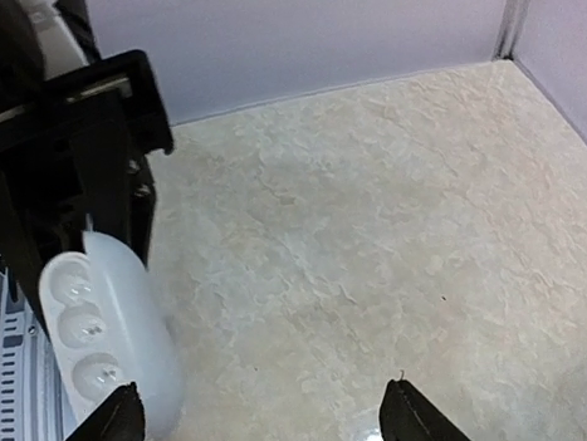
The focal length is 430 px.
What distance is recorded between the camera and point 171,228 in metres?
0.493

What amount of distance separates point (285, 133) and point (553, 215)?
37.3cm

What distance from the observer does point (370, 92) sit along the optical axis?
615 mm

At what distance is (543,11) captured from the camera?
57.1 centimetres

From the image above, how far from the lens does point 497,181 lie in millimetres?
514

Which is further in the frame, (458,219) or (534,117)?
(534,117)

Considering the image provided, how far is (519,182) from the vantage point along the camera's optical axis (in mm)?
511

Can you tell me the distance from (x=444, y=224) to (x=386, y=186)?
8.5 centimetres

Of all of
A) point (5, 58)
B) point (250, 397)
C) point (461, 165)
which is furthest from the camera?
point (461, 165)

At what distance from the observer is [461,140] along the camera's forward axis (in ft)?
1.821

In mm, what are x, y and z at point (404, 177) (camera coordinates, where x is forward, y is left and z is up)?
(523, -138, 52)

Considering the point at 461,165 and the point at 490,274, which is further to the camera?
the point at 461,165

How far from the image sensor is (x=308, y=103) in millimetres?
606

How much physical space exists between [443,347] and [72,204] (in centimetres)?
36.3

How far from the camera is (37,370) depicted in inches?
15.34

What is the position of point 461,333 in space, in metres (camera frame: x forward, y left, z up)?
(0.408, -0.173, -0.117)

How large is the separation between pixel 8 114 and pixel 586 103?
0.718 metres
